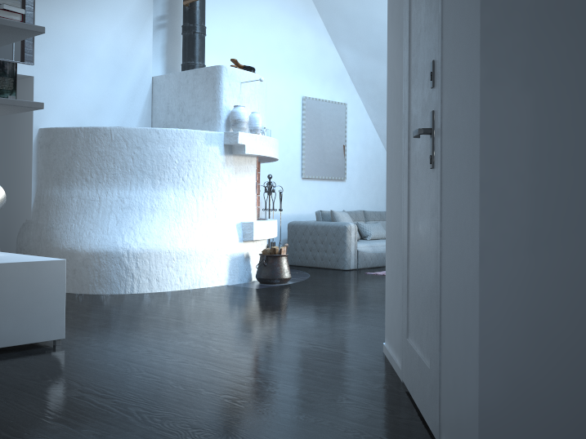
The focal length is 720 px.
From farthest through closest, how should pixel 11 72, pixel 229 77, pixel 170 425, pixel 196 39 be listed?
pixel 196 39
pixel 229 77
pixel 11 72
pixel 170 425

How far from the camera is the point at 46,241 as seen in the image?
280 inches

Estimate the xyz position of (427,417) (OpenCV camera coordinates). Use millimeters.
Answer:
(512, 755, 2776)

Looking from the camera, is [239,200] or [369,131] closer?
[239,200]

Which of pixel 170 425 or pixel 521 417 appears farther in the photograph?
pixel 170 425

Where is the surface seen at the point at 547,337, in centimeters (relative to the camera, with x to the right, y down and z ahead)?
(65, 30, 183)

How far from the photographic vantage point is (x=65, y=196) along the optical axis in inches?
285

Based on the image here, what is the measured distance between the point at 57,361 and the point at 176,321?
4.53 feet

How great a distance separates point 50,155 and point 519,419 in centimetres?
637

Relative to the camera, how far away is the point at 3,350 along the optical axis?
424 cm

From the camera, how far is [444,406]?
2464mm

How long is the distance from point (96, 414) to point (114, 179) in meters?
4.48

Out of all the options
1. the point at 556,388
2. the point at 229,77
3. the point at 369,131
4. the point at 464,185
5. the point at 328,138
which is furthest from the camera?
the point at 369,131

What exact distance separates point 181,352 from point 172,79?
4665mm

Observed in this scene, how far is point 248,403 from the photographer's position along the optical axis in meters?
3.12

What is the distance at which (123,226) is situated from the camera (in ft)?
22.8

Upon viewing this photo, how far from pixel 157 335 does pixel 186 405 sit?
1.65 m

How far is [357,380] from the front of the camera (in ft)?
11.5

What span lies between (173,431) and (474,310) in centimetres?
131

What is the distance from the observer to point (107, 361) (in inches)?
156

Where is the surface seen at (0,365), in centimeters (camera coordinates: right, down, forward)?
(-150, 75, 385)

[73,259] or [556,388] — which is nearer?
[556,388]

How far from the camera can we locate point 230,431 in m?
2.75
